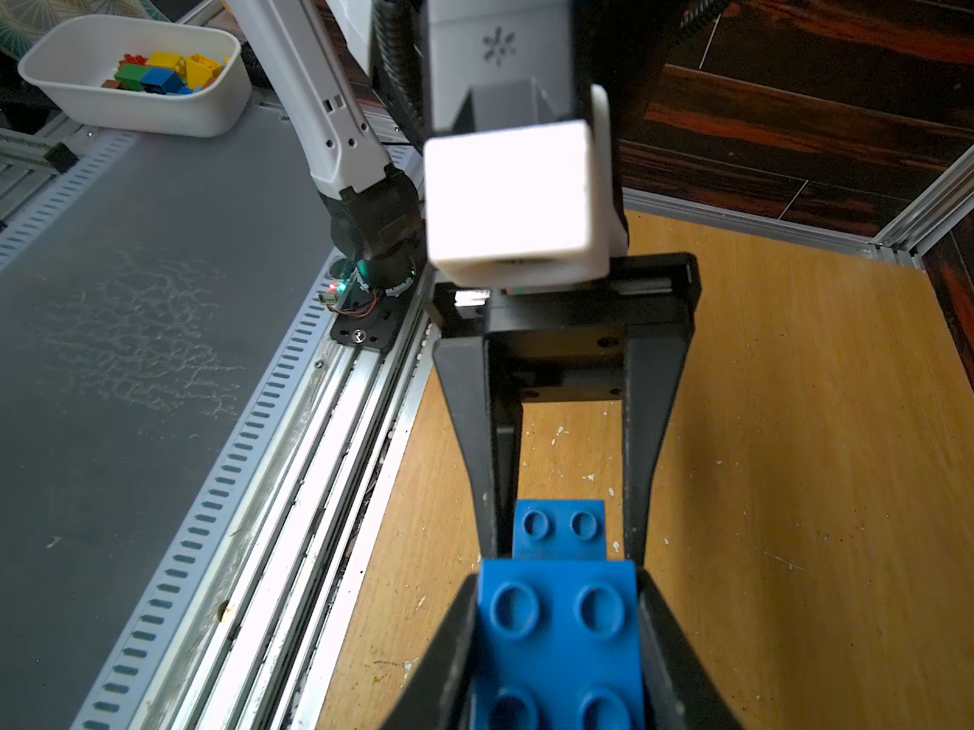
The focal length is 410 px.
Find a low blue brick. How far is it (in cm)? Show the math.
Location: (559, 527)
Endpoints: (514, 530), (604, 530)
Size in pixels = 604 - 514 = 90 px
True size ~ 2.2 cm
Depth = focal length * true size / size in pixels = 410 * 2.2 / 90 = 10.0 cm
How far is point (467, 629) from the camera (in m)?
0.08
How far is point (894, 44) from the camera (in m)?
0.48
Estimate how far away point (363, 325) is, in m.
0.48
